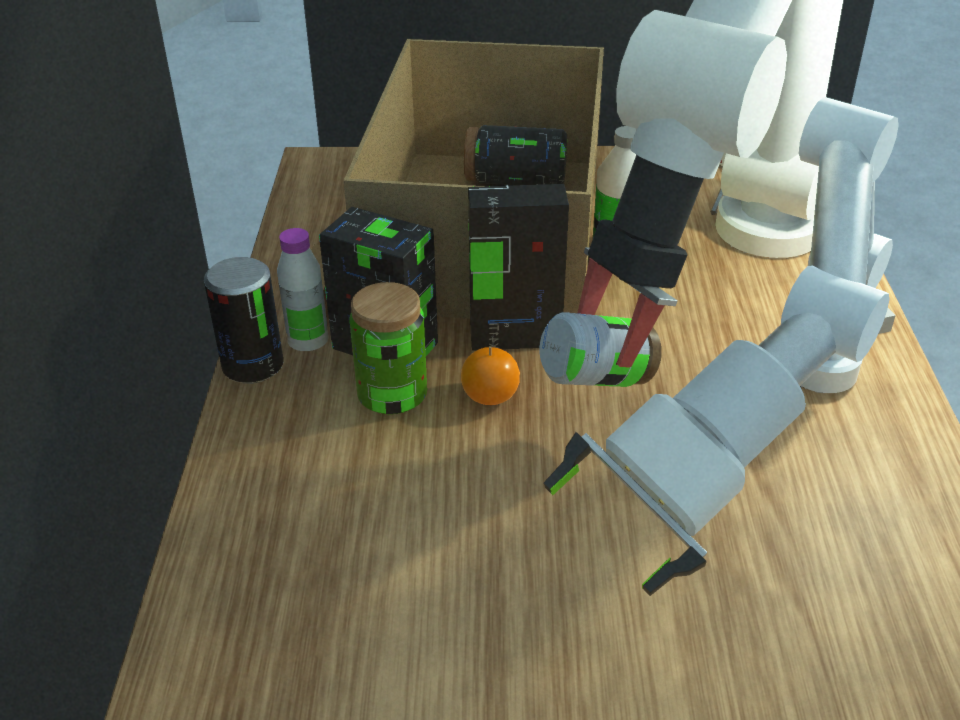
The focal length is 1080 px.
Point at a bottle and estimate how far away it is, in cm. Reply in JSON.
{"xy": [301, 292], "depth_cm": 113.3}
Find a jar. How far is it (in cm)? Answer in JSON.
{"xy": [595, 351], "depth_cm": 95.4}
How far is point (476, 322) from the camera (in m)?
1.156
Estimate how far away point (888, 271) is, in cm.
275.4
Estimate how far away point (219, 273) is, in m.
1.084
